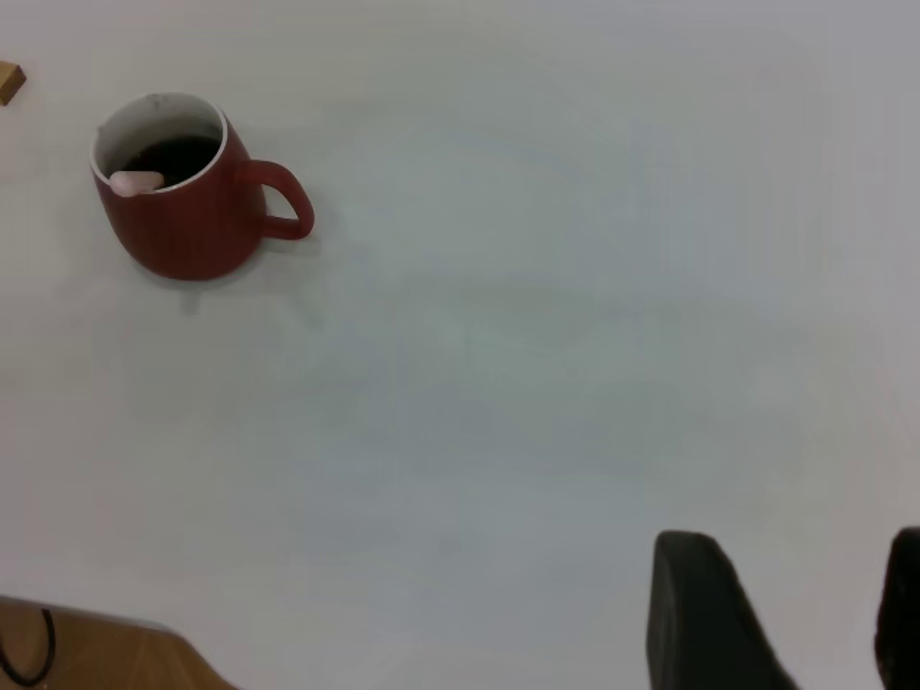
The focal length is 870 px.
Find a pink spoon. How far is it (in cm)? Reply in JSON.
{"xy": [138, 181], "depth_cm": 51.8}
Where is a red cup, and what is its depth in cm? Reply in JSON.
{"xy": [189, 201], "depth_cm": 51.4}
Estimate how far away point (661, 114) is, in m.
0.65
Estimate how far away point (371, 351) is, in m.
0.55
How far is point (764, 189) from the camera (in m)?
0.61
